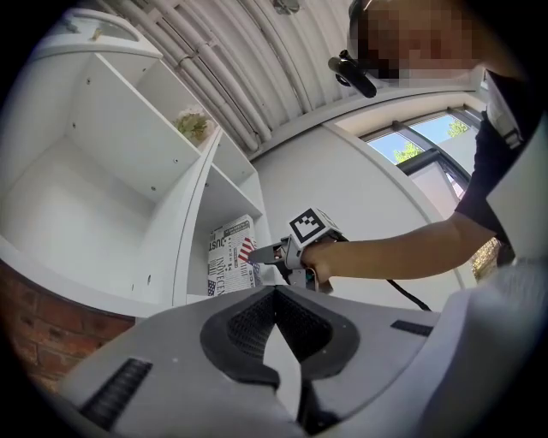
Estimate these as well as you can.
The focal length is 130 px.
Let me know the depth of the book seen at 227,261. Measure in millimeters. Around 372 mm.
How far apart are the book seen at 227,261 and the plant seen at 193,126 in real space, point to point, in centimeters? Around 47.9 cm.
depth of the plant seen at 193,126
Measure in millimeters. Around 352 mm.
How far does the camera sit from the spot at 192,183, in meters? Around 0.220 m.
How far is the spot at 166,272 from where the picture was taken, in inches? Around 4.8 in.
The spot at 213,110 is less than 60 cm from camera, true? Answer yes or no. No.
